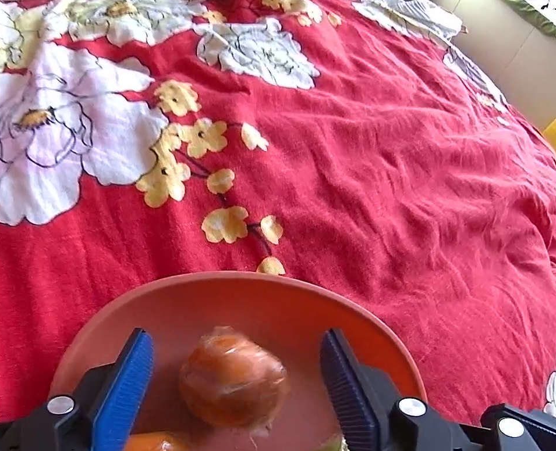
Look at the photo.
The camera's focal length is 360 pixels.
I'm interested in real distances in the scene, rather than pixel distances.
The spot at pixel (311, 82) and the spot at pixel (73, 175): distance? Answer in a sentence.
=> The distance from the spot at pixel (311, 82) to the spot at pixel (73, 175) is 20.6 centimetres.
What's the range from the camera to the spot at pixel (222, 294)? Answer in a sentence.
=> The distance from the camera to the spot at pixel (222, 294) is 14.1 centimetres.
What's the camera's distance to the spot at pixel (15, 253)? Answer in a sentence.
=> The distance between the lens and the spot at pixel (15, 253) is 12.9 centimetres.
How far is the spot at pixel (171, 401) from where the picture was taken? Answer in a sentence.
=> The spot at pixel (171, 401) has a depth from the camera of 12.5 centimetres.
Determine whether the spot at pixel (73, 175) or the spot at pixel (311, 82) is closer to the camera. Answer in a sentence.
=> Of the spot at pixel (73, 175) and the spot at pixel (311, 82), the lower depth value goes to the spot at pixel (73, 175).
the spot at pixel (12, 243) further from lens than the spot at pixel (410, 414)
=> Yep.
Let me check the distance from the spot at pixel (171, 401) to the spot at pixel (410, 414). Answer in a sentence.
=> A string stretched from the spot at pixel (171, 401) to the spot at pixel (410, 414) would measure 9.5 centimetres.
